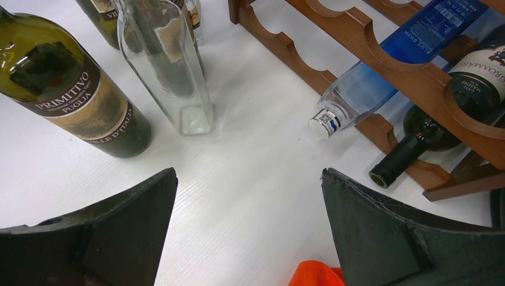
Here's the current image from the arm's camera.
### Is the tool tip closer to the wine bottle near (55,80) or the labelled green bottle near (104,21)?
wine bottle

### fingertips—the blue bottle near (360,92) distance? [centimeters] Just the number.
22

### how far do the fingers have to go forward to get to the wine rack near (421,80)
[centimeters] Just the number.
12

### What's the sideways correction so the jaws line up with the wine rack? [centimeters]
right by 17

